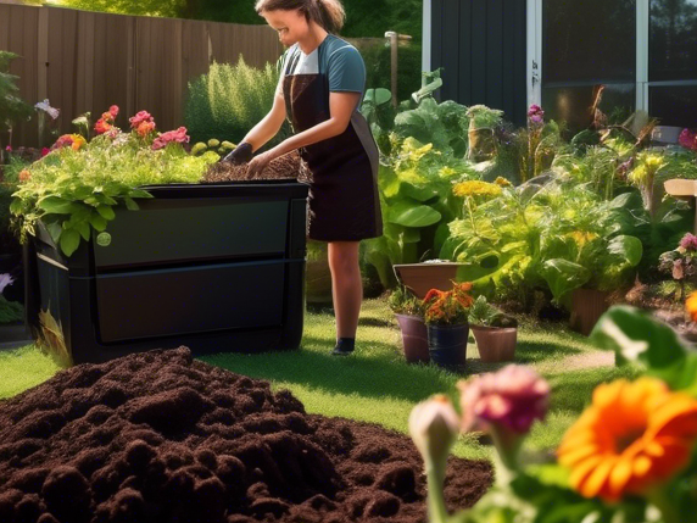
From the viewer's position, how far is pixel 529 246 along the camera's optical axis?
6187 millimetres

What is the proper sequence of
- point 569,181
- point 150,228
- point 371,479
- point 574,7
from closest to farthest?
point 371,479 → point 150,228 → point 569,181 → point 574,7

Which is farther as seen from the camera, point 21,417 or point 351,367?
point 351,367

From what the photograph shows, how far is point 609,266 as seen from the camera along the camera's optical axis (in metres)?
5.94

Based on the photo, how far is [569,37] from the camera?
8.92 metres

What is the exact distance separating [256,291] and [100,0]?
72.7ft

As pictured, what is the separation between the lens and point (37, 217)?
5.00 m

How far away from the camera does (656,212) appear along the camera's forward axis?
6.57m

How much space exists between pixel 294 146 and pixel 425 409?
4.10 metres

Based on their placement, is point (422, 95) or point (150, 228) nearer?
point (150, 228)

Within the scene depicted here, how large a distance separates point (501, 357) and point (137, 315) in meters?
1.70

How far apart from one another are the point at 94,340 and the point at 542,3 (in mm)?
5510

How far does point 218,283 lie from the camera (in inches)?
207

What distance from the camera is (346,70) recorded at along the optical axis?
520cm

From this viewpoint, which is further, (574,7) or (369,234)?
(574,7)

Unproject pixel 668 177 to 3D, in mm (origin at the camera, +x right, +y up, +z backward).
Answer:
(1866, 494, -6728)

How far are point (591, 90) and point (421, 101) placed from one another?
1.37 m

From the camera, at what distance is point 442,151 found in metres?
8.30

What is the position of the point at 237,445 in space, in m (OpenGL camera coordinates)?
(-0.30, -0.49, -3.00)

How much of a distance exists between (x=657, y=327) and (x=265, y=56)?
1274 centimetres

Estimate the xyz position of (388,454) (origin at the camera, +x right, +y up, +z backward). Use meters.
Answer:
(0.12, -0.58, -3.43)

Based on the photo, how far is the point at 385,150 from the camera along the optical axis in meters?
8.47

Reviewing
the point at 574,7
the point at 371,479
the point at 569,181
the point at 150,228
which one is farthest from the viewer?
the point at 574,7
